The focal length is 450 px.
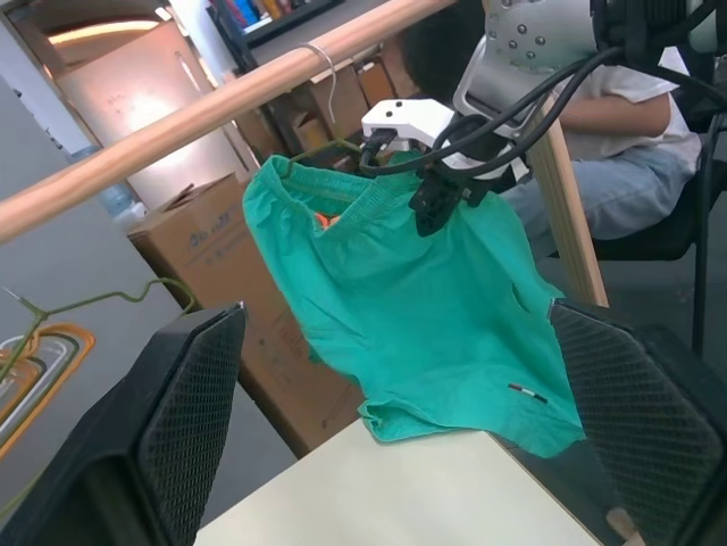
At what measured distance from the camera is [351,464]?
39.1 cm

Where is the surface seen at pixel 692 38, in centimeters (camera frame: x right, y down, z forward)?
(18.0, -13.0, 24.0)

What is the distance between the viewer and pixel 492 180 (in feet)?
1.130

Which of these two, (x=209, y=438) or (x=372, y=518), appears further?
(x=372, y=518)

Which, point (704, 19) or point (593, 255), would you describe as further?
point (593, 255)

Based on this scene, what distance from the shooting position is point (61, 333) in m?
0.466

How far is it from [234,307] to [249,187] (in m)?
0.336

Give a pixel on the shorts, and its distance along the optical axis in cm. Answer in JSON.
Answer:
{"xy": [420, 308], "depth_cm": 44.5}

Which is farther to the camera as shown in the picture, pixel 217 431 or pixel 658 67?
pixel 658 67

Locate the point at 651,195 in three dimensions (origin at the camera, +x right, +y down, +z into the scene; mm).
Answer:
(661, -185, 1008)

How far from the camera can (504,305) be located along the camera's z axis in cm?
39.6

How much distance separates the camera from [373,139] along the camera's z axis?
14.05 inches

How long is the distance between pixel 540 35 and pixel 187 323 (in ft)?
0.954

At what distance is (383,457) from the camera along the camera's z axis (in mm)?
383

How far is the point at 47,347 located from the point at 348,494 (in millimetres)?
345

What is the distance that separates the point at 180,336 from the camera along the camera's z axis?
0.079 m

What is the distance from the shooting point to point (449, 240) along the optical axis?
1.343 feet

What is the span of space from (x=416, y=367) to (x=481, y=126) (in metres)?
0.235
